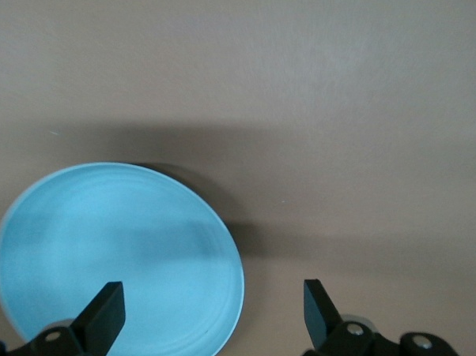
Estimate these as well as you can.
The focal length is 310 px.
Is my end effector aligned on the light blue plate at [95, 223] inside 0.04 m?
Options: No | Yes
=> No
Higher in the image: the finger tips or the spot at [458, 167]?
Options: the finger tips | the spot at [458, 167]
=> the spot at [458, 167]
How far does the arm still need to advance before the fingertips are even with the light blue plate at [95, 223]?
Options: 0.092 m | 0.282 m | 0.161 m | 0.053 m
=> 0.092 m
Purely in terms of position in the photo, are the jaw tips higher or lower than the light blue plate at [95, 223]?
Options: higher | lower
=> lower
